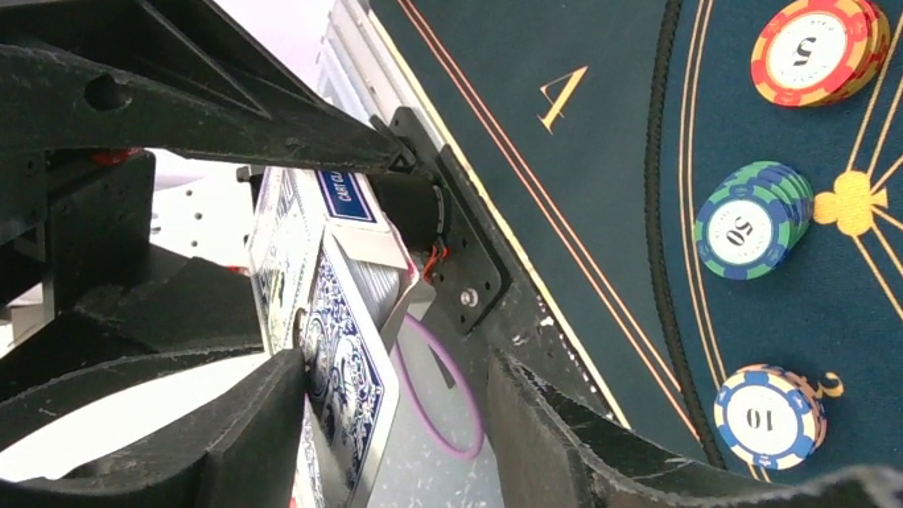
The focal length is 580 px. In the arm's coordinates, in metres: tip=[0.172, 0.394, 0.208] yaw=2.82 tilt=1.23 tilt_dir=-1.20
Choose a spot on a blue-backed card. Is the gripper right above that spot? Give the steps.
Blue-backed card: pixel (354, 392)
Where the gripper would land: (785, 350)
Error right in the picture ≈ 0.025 m, after correcting for the viewing angle (in raw pixels, the point is left of the landing spot)
Error up in the picture ≈ 0.005 m, after correcting for the viewing angle (in raw pixels, the point is below the landing spot)
Picture right, in the arm's axes = (cos(yaw), sin(yaw)) = (cos(2.82), sin(2.82)) = (-0.949, 0.316)
Picture up, in the arm's axes = (-sin(yaw), cos(yaw)) = (-0.316, -0.949)
Move = error right × picture right + error up × picture up = 0.025 × (-0.949, 0.316) + 0.005 × (-0.316, -0.949) = (-0.025, 0.003) m
Goal = tip + move = (0.172, 0.394) + (-0.025, 0.003) = (0.147, 0.397) m
Distance to move = √((-0.025)² + 0.003²) = 0.025 m
Lined up (within 0.02 m)? 0.025 ≥ 0.02, so no
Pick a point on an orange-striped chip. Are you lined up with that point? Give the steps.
Orange-striped chip: pixel (812, 46)
Where the gripper would land: (785, 350)
Error right in the picture ≈ 0.021 m
Error up in the picture ≈ 0.117 m
Picture right, in the arm's axes = (cos(yaw), sin(yaw)) = (cos(2.82), sin(2.82)) = (-0.949, 0.316)
Picture up, in the arm's axes = (-sin(yaw), cos(yaw)) = (-0.316, -0.949)
Move = error right × picture right + error up × picture up = 0.021 × (-0.949, 0.316) + 0.117 × (-0.316, -0.949) = (-0.057, -0.104) m
Goal = tip + move = (0.172, 0.394) + (-0.057, -0.104) = (0.115, 0.290) m
Distance to move = √((-0.057)² + (-0.104)²) = 0.119 m
Lined up (within 0.02 m)? 0.119 ≥ 0.02, so no
